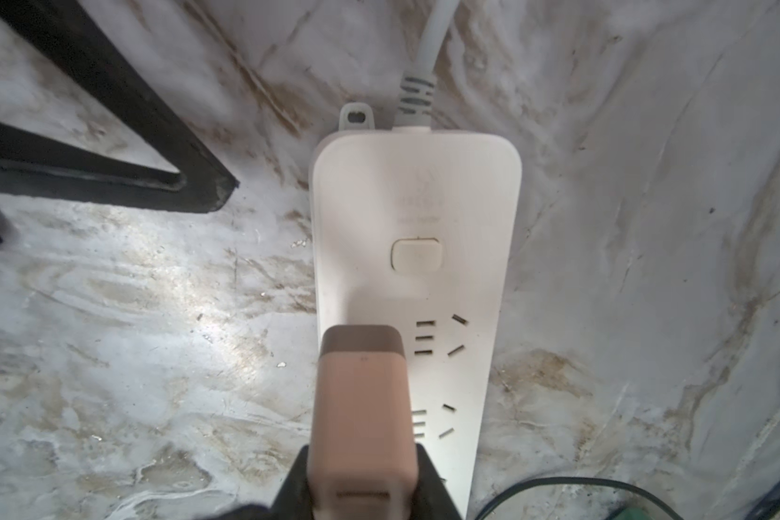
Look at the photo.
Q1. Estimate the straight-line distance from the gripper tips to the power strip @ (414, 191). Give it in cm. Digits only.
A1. 7.8

